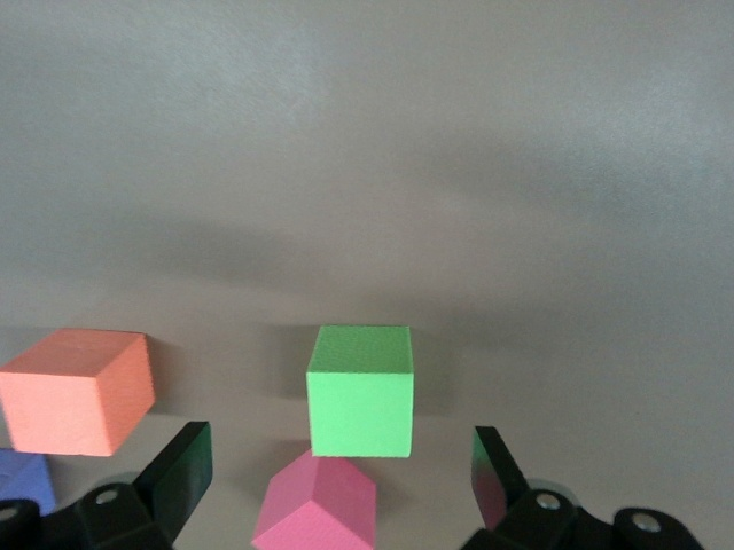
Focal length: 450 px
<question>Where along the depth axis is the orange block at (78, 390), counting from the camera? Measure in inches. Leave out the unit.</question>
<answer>10.4</answer>
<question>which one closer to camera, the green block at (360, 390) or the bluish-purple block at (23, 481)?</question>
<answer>green block</answer>
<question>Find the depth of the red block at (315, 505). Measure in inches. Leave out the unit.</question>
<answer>11.4</answer>
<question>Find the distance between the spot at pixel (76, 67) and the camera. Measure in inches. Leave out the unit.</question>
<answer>10.1</answer>
